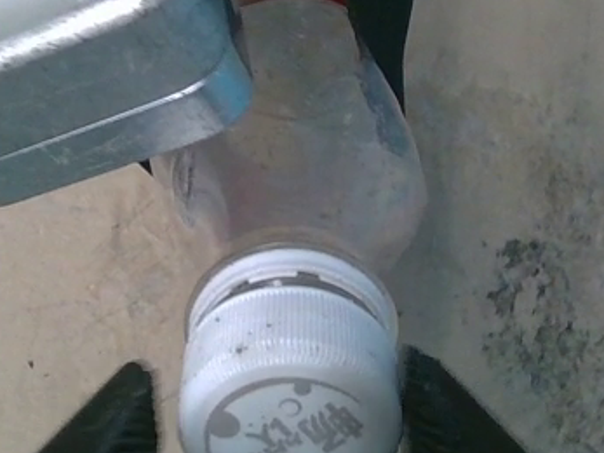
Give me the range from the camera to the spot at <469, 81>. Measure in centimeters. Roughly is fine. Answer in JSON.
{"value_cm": 39}
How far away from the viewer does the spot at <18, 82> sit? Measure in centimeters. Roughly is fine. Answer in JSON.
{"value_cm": 7}
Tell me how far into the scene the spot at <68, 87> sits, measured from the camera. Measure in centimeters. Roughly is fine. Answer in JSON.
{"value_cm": 7}
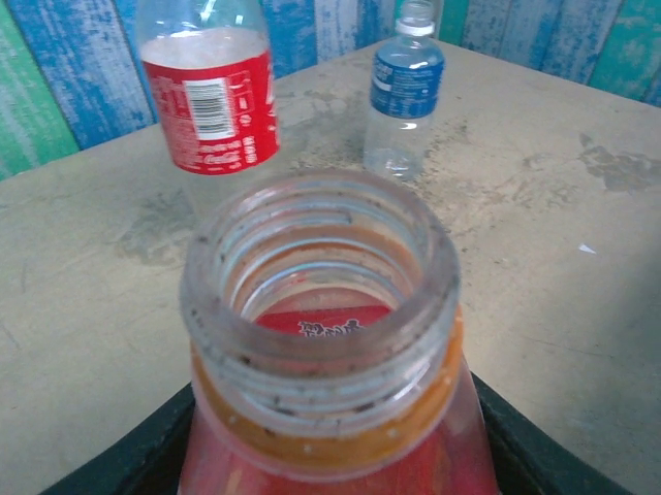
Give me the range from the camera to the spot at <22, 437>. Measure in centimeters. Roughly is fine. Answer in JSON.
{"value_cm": 24}
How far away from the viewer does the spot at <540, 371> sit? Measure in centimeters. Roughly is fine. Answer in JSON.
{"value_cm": 27}
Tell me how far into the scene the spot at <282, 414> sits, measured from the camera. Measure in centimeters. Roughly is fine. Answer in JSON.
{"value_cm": 7}
